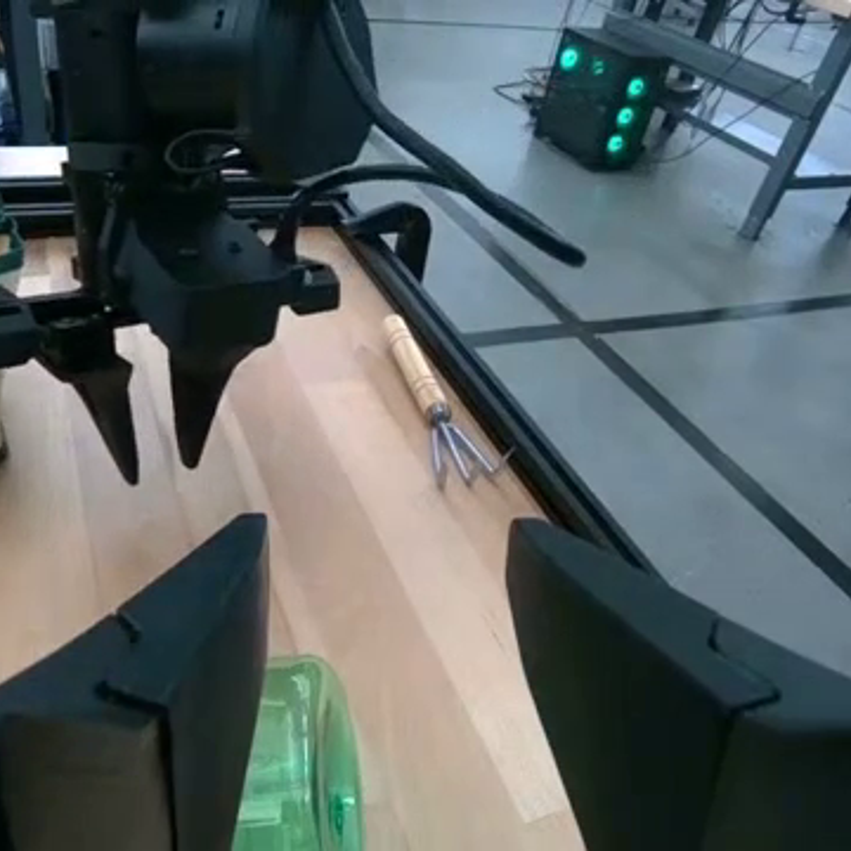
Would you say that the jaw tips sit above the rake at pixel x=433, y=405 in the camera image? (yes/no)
No.

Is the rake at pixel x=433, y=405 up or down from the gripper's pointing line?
Down.

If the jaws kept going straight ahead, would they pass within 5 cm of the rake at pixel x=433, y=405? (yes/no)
No.

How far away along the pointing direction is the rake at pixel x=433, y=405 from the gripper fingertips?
Roughly 35.5 cm.

